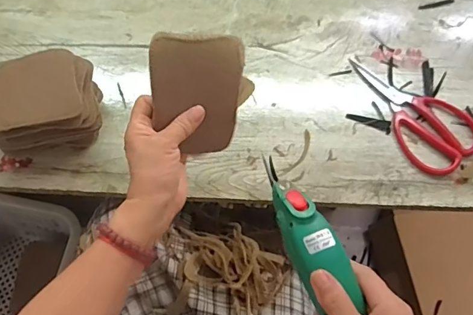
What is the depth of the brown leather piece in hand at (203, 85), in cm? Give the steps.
Edges: (196, 35), (196, 155)
Actual size ≈ 11.9 cm
Apparent size = 155 - 35 = 120 px
Focal length ≈ 440 px
Distance = focal length * actual size / apparent size = 440 * 11.9 / 120 = 43.6 cm
